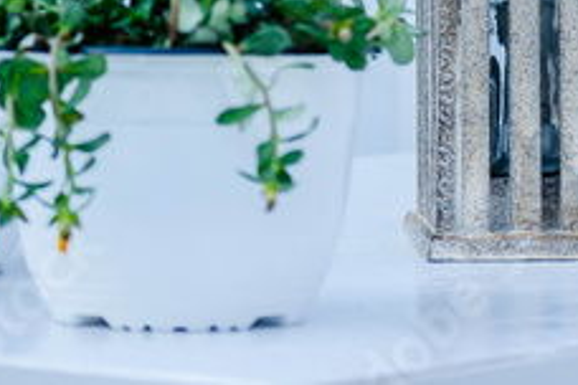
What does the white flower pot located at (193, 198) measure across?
14.9 cm.

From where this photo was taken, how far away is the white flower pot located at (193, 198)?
91.3 cm.

